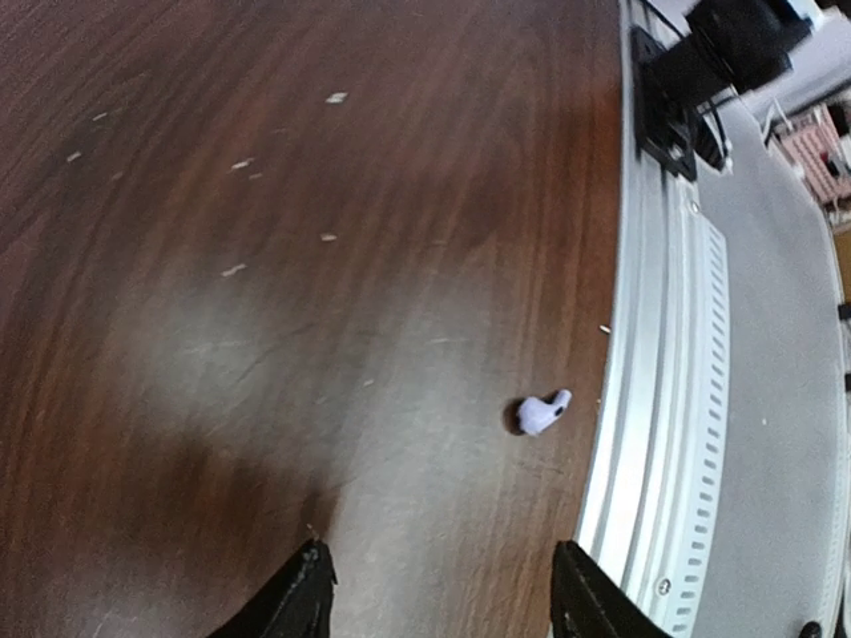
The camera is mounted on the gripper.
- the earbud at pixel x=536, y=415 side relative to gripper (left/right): Right
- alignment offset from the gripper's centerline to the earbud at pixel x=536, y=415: 1.7 inches right, then 1.2 inches down
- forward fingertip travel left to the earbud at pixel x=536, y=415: 4.1 inches
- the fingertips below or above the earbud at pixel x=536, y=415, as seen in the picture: Below
